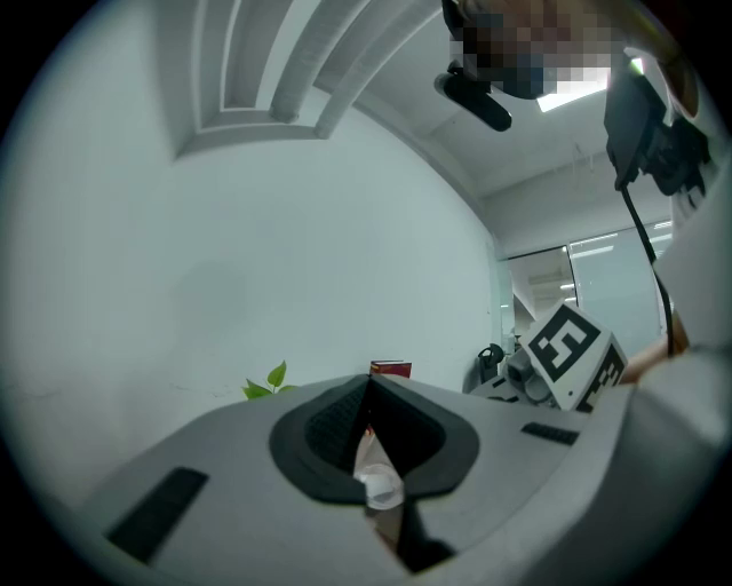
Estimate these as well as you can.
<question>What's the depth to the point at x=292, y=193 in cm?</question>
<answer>Maybe 58.1 centimetres.</answer>
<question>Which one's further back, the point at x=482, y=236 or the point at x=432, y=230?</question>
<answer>It's the point at x=482, y=236.</answer>
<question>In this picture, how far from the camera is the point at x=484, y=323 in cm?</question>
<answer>The camera is 140.9 centimetres from the point at x=484, y=323.</answer>
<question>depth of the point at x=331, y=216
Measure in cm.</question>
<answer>66.7 centimetres or so.</answer>
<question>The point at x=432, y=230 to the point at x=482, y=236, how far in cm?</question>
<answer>That's roughly 120.4 centimetres.</answer>
